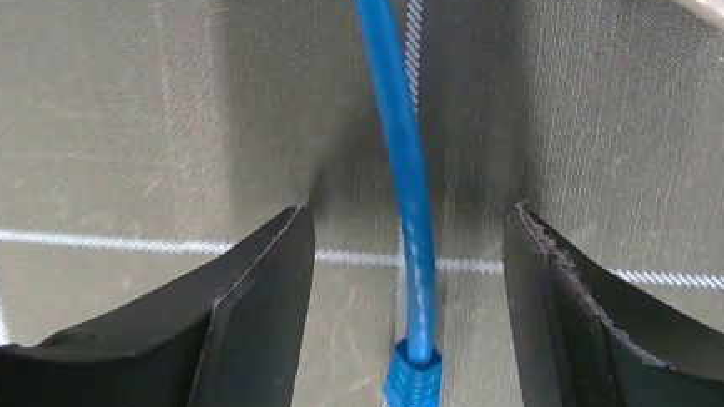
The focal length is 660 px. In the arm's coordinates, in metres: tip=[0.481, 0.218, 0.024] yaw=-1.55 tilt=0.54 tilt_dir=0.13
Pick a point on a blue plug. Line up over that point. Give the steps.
Blue plug: at (412, 391)
Going straight down, the gripper lands at: (405, 226)
Offset right in the image: about 0.002 m
Offset up in the image: about -0.038 m
Image right, in the arm's axes = (cos(yaw), sin(yaw)) = (cos(-1.55), sin(-1.55)) = (0.021, -1.000)
Image up, in the arm's axes = (-sin(yaw), cos(yaw)) = (1.000, 0.021)
Move = offset right * image right + offset up * image up = 0.002 * (0.021, -1.000) + (-0.038) * (1.000, 0.021) = (-0.038, -0.003) m
New position = tip + move = (0.481, 0.218) + (-0.038, -0.003) = (0.443, 0.215) m
Distance to move = sqrt((-0.038)^2 + (-0.003)^2) = 0.038 m
Already lined up (within 0.02 m)? 0.038 >= 0.02, so no
